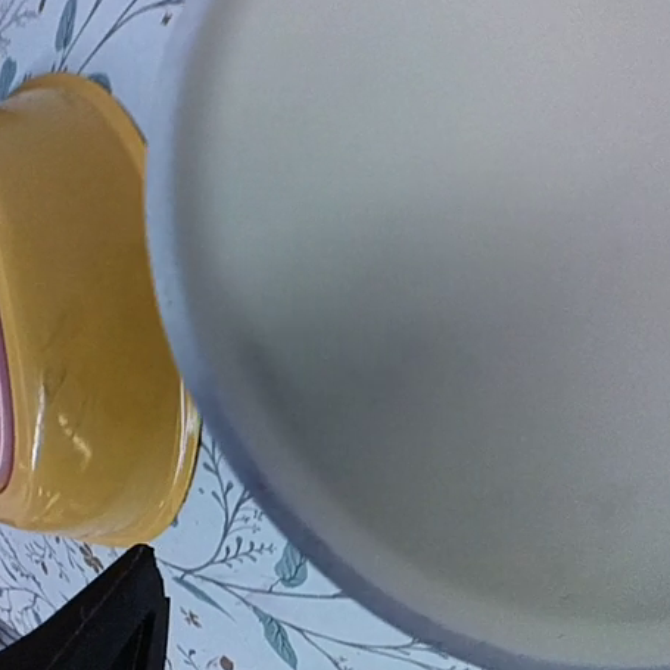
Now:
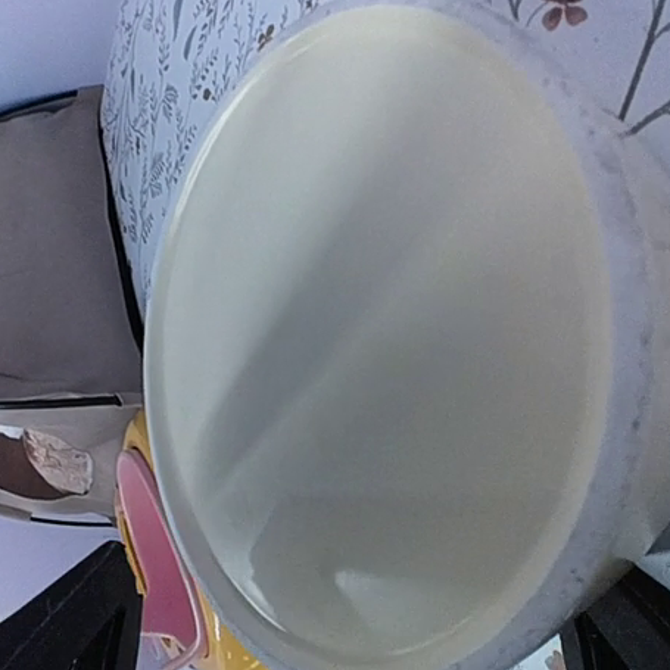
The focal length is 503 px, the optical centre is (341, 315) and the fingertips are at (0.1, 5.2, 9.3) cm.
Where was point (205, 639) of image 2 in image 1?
[9, 465]
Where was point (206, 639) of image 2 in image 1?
[11, 465]
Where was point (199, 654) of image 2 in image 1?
out of view
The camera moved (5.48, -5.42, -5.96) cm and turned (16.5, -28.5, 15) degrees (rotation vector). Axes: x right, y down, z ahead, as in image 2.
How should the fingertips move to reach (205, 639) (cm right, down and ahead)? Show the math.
In image 1: (9, 465)
Lens distortion: noticeable, but triangulation still works here
With the camera's turn undone = (9, 465) rotated by (-16.5, 28.5, -15) degrees = (338, 654)
Shift in x = 338 - 205 = 133 px
Pixels from centre = 338 - 341 = -3 px
Depth = (focal length * move right - pixels from centre * move ahead) / shift = (503 * 5.48 - (-3) * (-5.96)) / 133 = (2756.44 - 17.88) / 133 = 2738.56 / 133 = 20.6 cm
Right of the camera: about -6.7 cm
Down from the camera: about 16.0 cm
Offset = (right, down, depth) - fingertips = (-6.7, 16.0, 20.6) - (0.1, 5.2, 9.3) = (-6.8, 10.8, 11.3) cm
Would closing now pinch that exact spot? no
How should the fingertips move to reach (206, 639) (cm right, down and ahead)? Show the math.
In image 1: (11, 465)
Lens distortion: noticeable, but triangulation still works here
With the camera's turn undone = (11, 465) rotated by (-16.5, 28.5, -15) degrees = (340, 654)
Shift in x = 340 - 206 = 134 px
Pixels from centre = 340 - 341 = -1 px
Depth = (focal length * move right - pixels from centre * move ahead) / shift = (503 * 5.48 - (-1) * (-5.96)) / 134 = (2756.44 - 5.96) / 134 = 2750.48 / 134 = 20.5 cm
Right of the camera: about -6.6 cm
Down from the camera: about 15.9 cm
Offset = (right, down, depth) - fingertips = (-6.6, 15.9, 20.5) - (0.1, 5.2, 9.3) = (-6.7, 10.7, 11.2) cm
Would closing now pinch that exact spot? no
